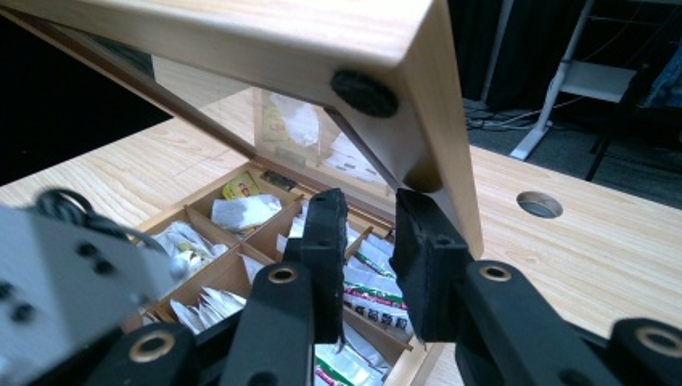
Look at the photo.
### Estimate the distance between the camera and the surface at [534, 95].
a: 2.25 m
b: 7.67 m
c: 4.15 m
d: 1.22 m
a: 2.25 m

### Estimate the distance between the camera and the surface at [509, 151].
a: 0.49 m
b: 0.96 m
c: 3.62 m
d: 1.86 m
d: 1.86 m

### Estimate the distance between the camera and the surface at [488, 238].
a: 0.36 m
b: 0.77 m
a: 0.36 m

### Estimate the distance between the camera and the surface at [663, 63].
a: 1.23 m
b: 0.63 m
a: 1.23 m

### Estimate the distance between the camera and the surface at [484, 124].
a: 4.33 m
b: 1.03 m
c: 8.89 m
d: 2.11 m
d: 2.11 m

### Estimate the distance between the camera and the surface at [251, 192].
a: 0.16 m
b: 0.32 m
b: 0.32 m

